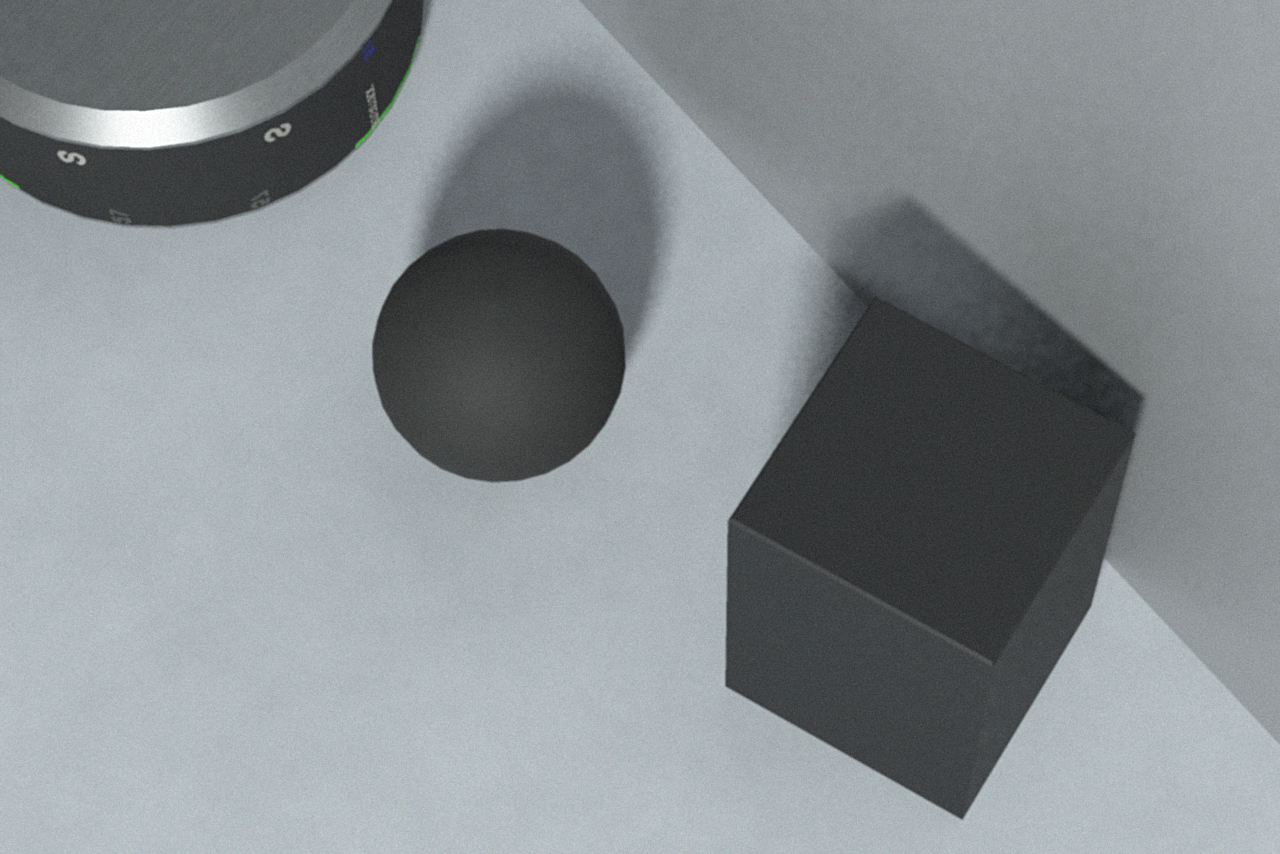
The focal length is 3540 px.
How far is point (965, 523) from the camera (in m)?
0.492
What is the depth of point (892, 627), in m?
0.492
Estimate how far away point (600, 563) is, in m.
0.561
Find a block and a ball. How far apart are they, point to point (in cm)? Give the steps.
Block: at (919, 554), depth ~ 49.0 cm
Ball: at (498, 355), depth ~ 53.4 cm
Difference in the image plane ~ 6.7 cm
Depth difference = 53.4 - 49.0 = 4.4 cm
Total distance = sqrt(difference in the image plane**2 + depth difference**2) = sqrt(6.7**2 + 4.4**2) = 8.0 cm
